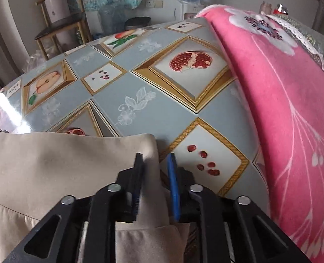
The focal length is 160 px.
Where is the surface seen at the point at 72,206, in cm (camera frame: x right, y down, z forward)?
(-4.3, 3.8, 6.1)

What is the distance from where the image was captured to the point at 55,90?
0.750 ft

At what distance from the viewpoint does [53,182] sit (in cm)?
10.6

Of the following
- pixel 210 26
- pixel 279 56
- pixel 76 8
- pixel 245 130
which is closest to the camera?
pixel 245 130

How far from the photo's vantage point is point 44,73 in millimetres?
266

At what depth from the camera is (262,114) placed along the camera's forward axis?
163 mm

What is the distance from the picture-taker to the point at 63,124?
7.23 inches

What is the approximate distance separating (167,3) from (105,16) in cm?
62.8

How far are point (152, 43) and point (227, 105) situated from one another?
0.192 m

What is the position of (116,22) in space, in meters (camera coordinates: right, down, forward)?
(-0.424, -1.012, 1.142)

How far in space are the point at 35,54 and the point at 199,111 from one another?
160.7 centimetres

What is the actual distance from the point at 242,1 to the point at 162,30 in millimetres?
1592

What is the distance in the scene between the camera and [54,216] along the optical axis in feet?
0.171

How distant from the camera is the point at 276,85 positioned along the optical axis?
16.6 cm

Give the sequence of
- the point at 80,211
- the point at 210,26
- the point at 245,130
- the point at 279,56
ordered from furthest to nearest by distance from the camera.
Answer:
the point at 210,26 → the point at 279,56 → the point at 245,130 → the point at 80,211

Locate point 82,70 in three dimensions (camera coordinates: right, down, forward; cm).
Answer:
(-15.1, -11.4, 25.1)

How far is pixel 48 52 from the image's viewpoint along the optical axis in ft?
3.264

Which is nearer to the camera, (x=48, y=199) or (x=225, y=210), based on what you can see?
(x=225, y=210)

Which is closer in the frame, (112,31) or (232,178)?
(232,178)

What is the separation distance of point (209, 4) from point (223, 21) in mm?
1251

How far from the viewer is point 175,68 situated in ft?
0.648

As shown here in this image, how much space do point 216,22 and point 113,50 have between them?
0.259m

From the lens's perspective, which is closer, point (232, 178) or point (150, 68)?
point (232, 178)
